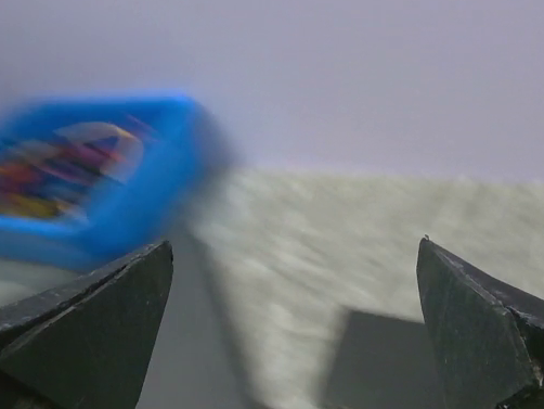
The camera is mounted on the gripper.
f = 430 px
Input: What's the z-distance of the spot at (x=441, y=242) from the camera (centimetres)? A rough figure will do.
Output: 50 centimetres or so.
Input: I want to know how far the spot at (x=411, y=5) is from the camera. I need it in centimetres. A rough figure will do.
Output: It's roughly 46 centimetres from the lens.
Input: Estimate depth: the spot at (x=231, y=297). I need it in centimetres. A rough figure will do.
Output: The depth is 53 centimetres.
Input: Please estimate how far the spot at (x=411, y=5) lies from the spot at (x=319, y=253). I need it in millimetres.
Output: I get 311 millimetres.
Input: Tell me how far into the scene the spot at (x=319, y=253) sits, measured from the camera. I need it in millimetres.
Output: The depth is 544 millimetres.
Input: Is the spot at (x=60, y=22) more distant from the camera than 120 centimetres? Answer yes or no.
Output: No.
